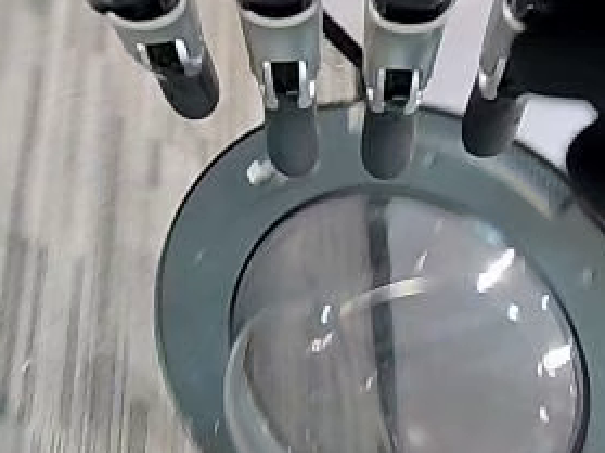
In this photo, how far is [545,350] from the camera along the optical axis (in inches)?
17.52

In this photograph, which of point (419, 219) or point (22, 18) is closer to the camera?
point (419, 219)

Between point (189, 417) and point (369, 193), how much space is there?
268 mm

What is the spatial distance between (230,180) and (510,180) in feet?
0.676

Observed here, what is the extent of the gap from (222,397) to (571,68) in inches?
20.31

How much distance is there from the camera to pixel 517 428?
1.539 feet

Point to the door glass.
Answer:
[406,371]

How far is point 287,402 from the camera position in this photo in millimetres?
504

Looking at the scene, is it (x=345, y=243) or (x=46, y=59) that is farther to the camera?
(x=46, y=59)

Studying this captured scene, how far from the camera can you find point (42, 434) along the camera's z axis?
0.692 metres

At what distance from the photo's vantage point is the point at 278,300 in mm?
496

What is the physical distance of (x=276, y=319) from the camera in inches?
19.33

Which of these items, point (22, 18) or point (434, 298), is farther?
point (22, 18)

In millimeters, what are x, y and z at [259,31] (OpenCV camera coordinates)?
(-8, -37, 134)

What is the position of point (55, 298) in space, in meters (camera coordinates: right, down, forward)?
(-0.266, 0.079, 0.754)

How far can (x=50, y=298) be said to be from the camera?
749mm

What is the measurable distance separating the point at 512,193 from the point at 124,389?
53.3 cm

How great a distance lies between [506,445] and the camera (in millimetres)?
475
